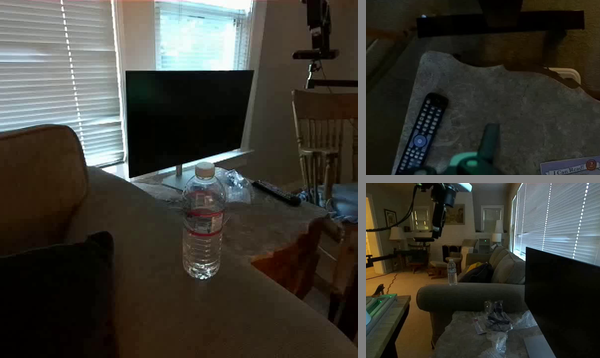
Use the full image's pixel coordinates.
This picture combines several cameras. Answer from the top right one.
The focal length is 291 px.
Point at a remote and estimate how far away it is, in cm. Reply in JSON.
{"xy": [424, 132], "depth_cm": 63.4}
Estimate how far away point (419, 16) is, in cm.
126.1
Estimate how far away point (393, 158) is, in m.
1.27
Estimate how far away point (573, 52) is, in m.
1.30
